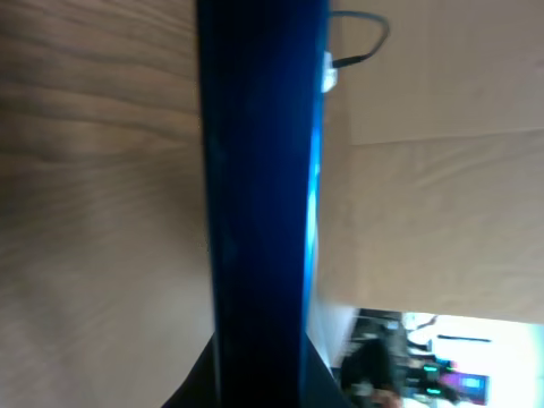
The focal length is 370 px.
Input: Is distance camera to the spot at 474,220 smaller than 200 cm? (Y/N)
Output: Y
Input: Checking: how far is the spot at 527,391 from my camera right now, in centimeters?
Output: 286 cm
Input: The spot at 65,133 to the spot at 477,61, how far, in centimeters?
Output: 80 cm
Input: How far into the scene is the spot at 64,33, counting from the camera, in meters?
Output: 0.17 m
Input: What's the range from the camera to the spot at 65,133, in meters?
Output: 0.17 m
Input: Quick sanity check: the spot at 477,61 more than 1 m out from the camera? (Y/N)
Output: N
